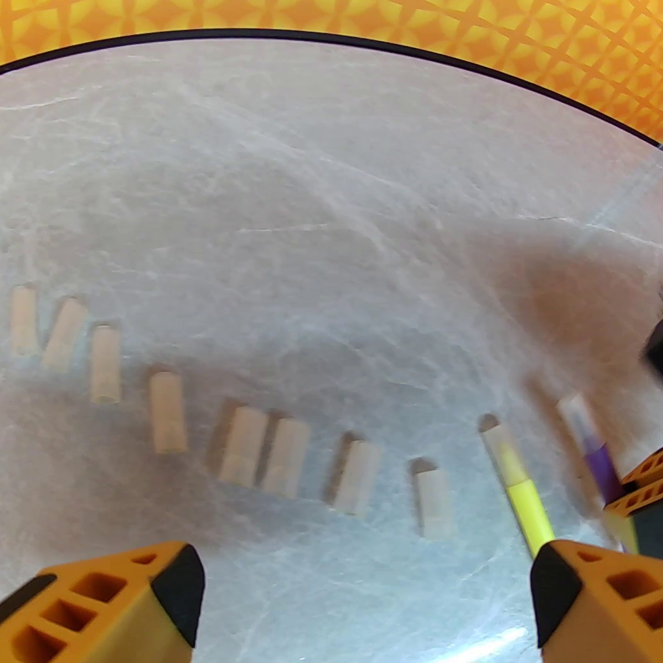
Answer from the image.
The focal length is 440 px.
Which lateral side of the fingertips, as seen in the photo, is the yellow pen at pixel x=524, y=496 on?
right
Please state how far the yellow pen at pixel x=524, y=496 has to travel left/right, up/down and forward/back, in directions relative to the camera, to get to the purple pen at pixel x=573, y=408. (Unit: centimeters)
right: 3.4, up: 4.6 and forward: 1.2
